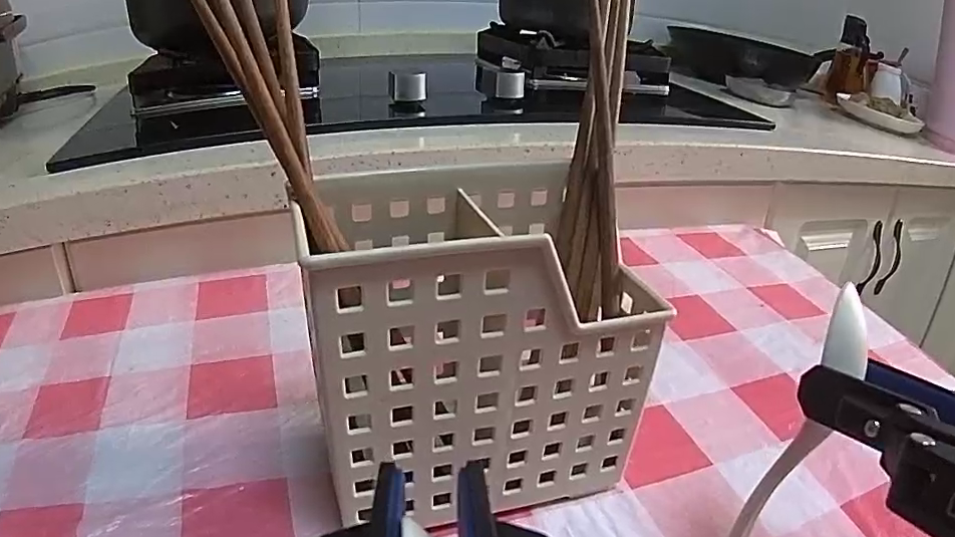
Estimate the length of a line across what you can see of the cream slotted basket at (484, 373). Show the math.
True span ≈ 15.9 cm
Edges: (467, 167), (518, 507)
Span in the image = √((518 - 467)² + (507 - 167)²) = 344 px
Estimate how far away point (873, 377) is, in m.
0.188
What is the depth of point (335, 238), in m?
0.242
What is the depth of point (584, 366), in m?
0.245
